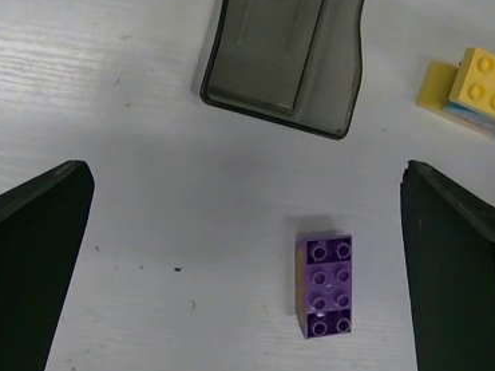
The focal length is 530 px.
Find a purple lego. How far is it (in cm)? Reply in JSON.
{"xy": [323, 259], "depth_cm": 32.4}
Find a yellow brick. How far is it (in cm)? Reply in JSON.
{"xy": [492, 86], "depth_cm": 29.1}
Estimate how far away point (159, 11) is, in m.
0.308
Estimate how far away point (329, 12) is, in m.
0.333
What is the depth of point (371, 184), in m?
0.349
